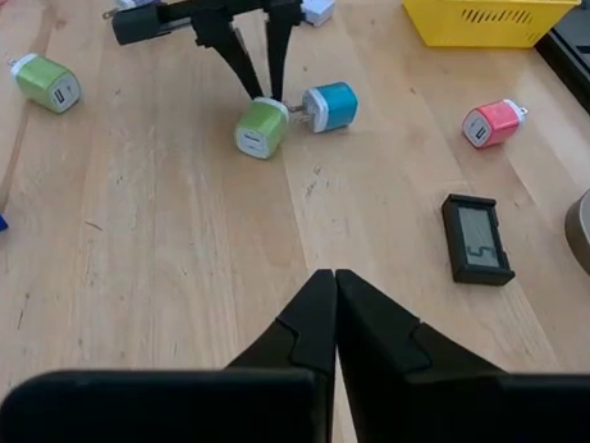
Query: Check whether the green plug adapter at (261, 129) measures more than 1cm from side to side.
a) No
b) Yes
Result: b)
Query: Need the closer of the yellow tray at (494, 12) and the green plug adapter at (261, 129) to the camera.
a) the yellow tray
b) the green plug adapter
Result: b)
Query: How long is the green plug adapter at (261, 129) physically?
a) 2.6cm
b) 4.4cm
Result: b)
